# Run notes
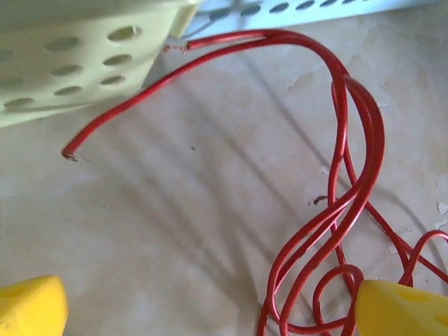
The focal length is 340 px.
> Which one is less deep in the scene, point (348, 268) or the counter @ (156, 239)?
the counter @ (156, 239)
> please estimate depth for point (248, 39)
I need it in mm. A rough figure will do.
165 millimeters
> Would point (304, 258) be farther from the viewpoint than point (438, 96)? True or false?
false
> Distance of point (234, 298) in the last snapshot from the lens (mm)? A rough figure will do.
139 millimeters
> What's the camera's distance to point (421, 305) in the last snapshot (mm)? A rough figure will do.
75 millimeters
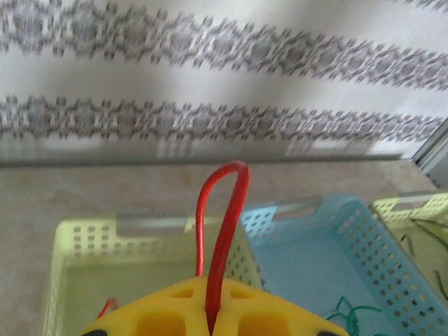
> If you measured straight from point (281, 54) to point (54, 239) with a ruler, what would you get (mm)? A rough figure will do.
392 millimeters
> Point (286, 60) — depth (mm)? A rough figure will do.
515 millimeters
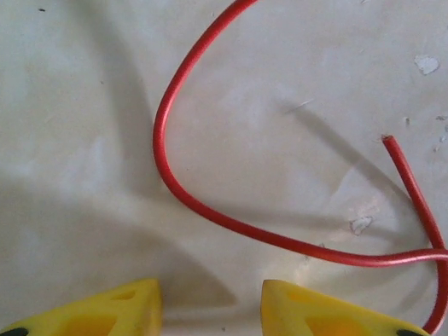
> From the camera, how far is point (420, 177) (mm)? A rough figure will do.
106 millimeters
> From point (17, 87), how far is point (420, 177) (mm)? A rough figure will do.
122 millimeters
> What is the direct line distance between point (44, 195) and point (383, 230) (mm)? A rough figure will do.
100 millimeters
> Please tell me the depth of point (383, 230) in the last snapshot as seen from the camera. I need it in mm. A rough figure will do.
104 millimeters
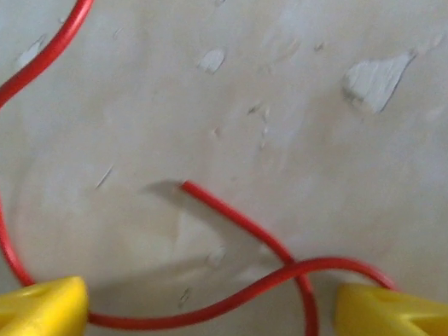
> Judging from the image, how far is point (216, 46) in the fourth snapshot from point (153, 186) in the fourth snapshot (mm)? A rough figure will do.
43 millimeters
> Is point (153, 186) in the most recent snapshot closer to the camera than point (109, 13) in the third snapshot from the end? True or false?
true
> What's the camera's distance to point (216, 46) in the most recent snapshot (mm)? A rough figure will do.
90 millimeters
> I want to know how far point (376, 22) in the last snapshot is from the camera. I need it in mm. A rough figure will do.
85 millimeters
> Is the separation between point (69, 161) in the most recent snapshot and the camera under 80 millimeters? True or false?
false
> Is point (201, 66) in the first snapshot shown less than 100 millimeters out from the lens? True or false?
false
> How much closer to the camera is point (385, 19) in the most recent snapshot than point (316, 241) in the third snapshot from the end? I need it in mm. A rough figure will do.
439 millimeters
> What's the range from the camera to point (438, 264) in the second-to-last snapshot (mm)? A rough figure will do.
105 millimeters
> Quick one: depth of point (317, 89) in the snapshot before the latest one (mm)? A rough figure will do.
103 millimeters
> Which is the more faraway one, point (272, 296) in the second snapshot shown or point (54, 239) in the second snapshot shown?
point (54, 239) in the second snapshot shown
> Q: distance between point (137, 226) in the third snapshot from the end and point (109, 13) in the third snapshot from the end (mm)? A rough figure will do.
250 millimeters
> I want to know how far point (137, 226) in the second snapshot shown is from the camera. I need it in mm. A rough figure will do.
372 millimeters
